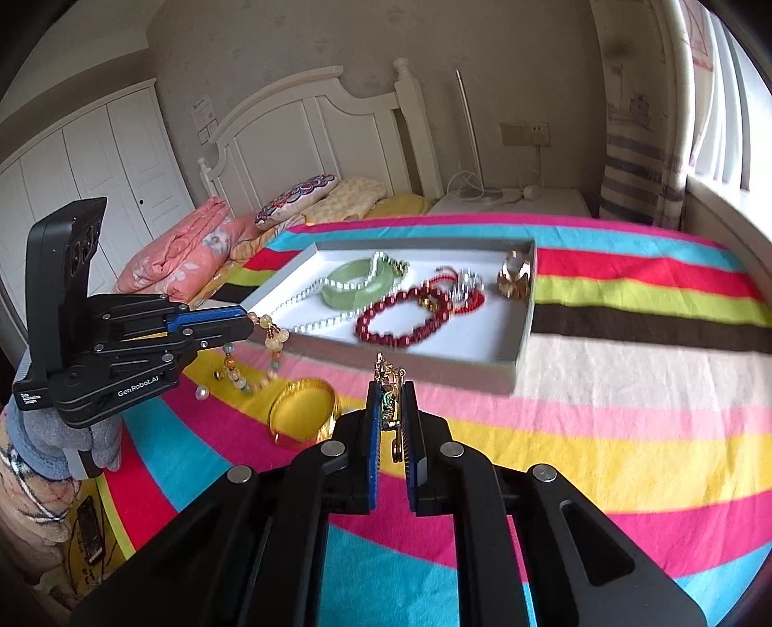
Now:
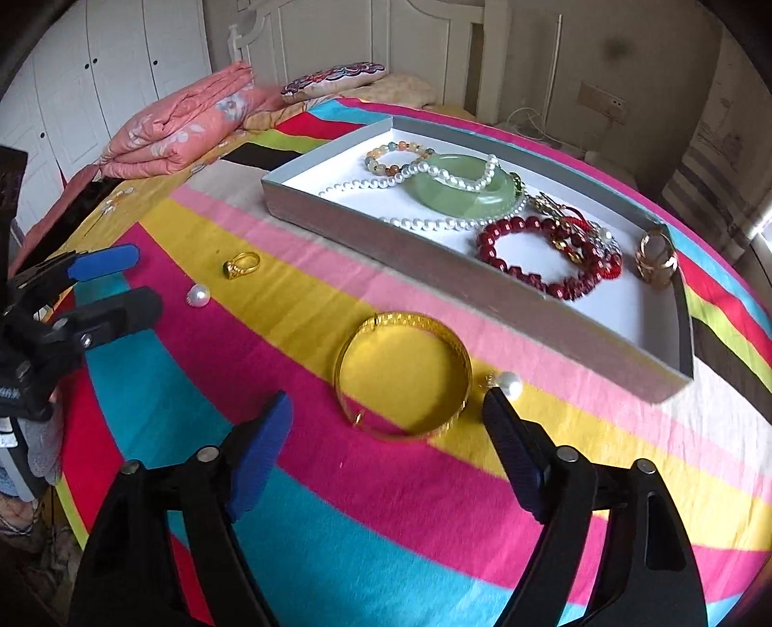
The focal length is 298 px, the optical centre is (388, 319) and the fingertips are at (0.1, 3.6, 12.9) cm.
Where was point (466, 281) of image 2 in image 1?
[344, 354]
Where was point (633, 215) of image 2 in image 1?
[503, 247]
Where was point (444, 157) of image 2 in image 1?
[344, 267]
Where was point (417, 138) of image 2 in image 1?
[335, 253]
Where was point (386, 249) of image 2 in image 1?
[299, 346]
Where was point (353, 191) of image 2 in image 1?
[291, 305]
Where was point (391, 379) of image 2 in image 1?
[300, 417]
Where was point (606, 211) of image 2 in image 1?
[481, 254]
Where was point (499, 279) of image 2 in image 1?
[360, 348]
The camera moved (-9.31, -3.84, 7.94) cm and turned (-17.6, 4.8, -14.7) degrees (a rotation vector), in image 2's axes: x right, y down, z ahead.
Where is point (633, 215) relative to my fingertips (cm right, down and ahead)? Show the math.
Same point in image 1: (503, 247)
Lens distortion: too large to triangulate
Depth ≈ 18.2 cm
Right of the camera ≈ 21.3 cm
Down from the camera ≈ -9.0 cm
From the fingertips = (right, down, depth) − fingertips = (21.3, -9.0, 18.2) − (0.1, 3.6, 12.9) = (21.2, -12.6, 5.3) cm
Is that point where the fingertips would close? no
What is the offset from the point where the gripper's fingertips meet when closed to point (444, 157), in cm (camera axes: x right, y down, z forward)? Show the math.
Same point in image 1: (344, 267)
Lens distortion: too large to triangulate
Depth ≈ 21.5 cm
Right of the camera ≈ 4.6 cm
Down from the camera ≈ -13.2 cm
From the fingertips = (right, down, depth) − fingertips = (4.6, -13.2, 21.5) − (0.1, 3.6, 12.9) = (4.5, -16.8, 8.6) cm
Is that point where the fingertips would close? no
